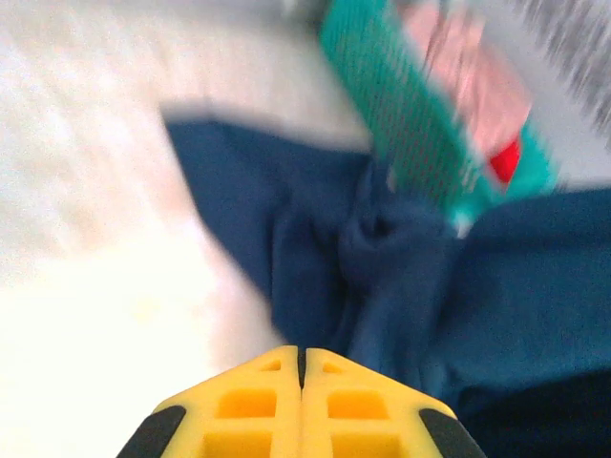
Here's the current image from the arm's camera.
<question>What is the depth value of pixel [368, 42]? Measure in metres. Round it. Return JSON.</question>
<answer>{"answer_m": 0.42}</answer>
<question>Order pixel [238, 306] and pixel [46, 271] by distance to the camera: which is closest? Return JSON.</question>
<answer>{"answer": "pixel [46, 271]"}</answer>
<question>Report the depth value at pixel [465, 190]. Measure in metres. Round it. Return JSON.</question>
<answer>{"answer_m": 0.39}</answer>
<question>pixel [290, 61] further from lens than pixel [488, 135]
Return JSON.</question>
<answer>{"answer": false}</answer>
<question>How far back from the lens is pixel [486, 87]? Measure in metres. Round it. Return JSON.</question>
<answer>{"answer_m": 0.54}</answer>
